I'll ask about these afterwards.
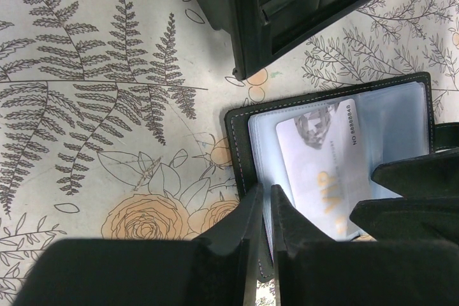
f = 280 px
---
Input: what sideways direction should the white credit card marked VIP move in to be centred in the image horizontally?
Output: left
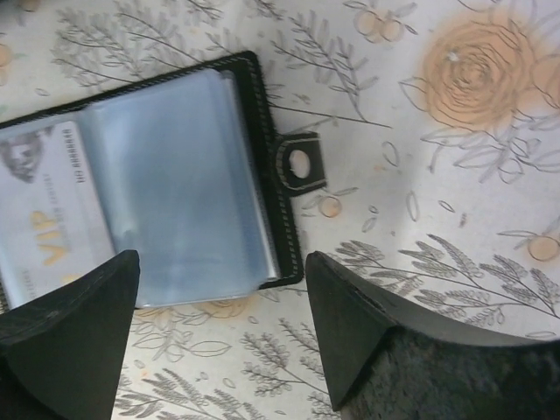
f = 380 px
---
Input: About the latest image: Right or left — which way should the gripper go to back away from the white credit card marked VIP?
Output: right
